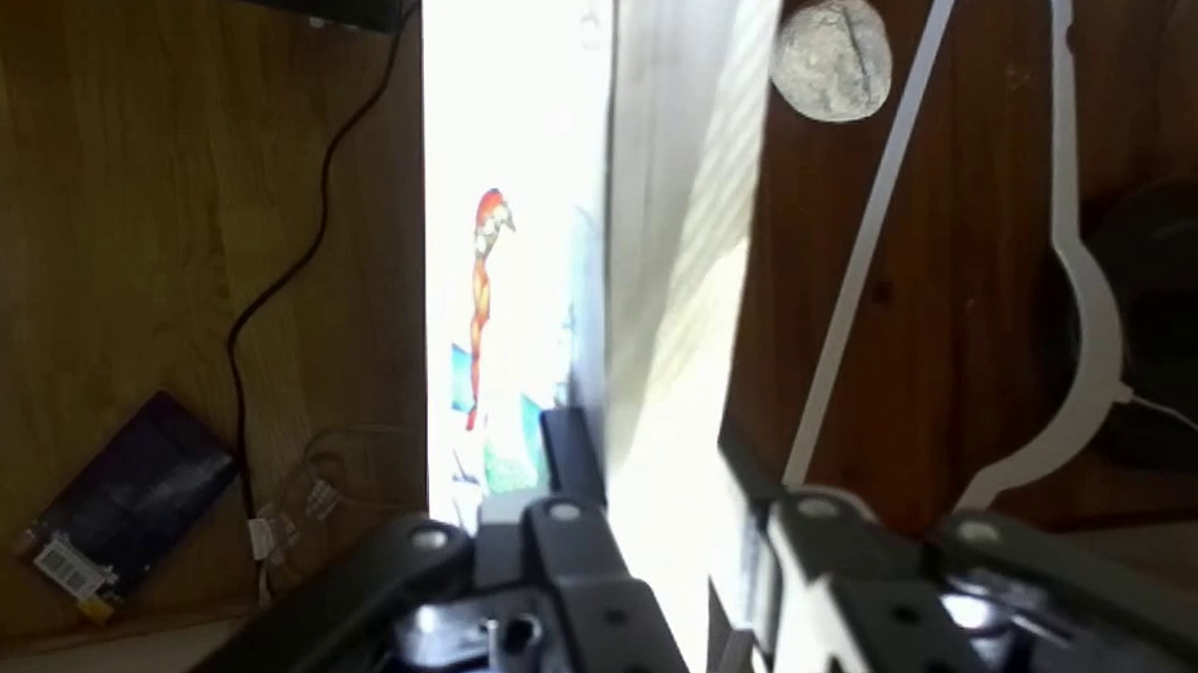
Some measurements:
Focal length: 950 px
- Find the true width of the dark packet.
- 110mm
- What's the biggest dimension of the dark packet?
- 194mm
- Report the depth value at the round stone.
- 449mm
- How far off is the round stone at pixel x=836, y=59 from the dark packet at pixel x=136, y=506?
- 709mm
